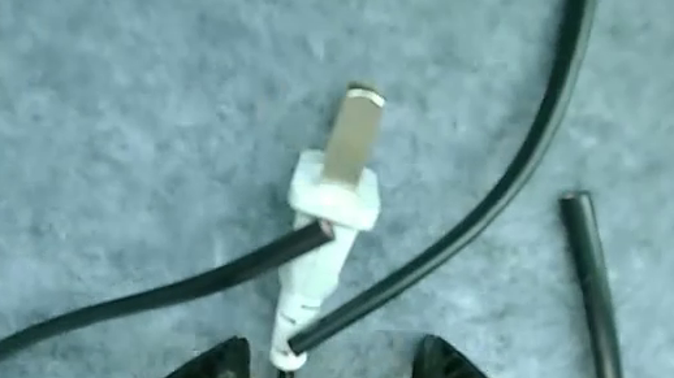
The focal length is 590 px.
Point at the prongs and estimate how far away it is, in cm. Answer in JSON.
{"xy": [354, 137], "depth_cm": 10.6}
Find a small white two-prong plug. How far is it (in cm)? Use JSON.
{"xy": [328, 213], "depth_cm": 10.7}
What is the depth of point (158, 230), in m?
0.116
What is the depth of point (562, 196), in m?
0.113
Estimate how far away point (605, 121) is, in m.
0.107
